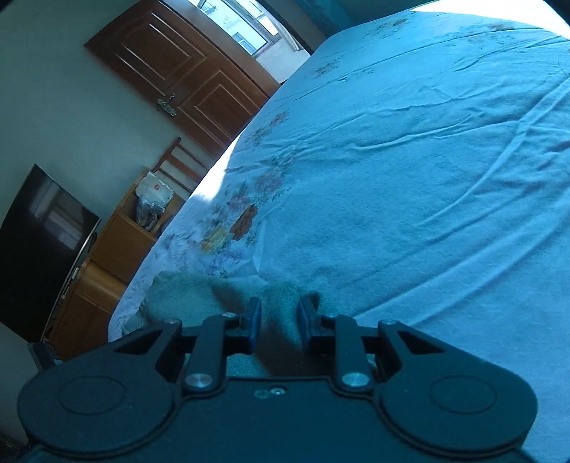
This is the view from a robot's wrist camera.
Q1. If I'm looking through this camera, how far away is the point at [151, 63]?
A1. The point at [151, 63] sits about 160 centimeters away.

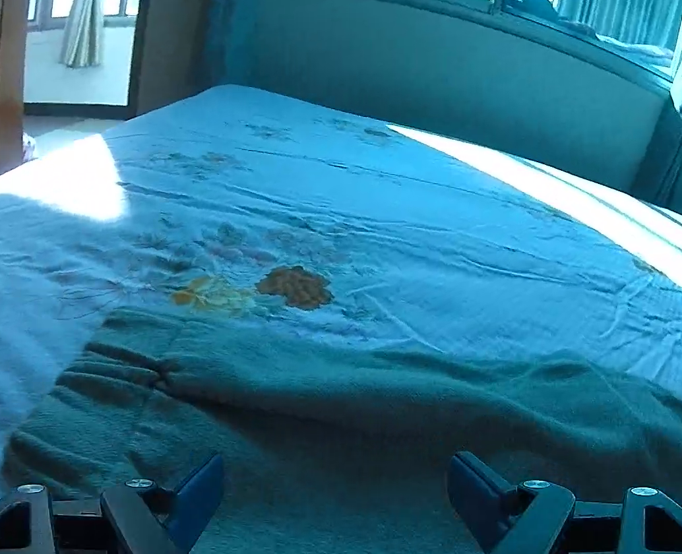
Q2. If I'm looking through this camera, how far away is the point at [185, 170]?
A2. The point at [185, 170] sits about 59 centimeters away.

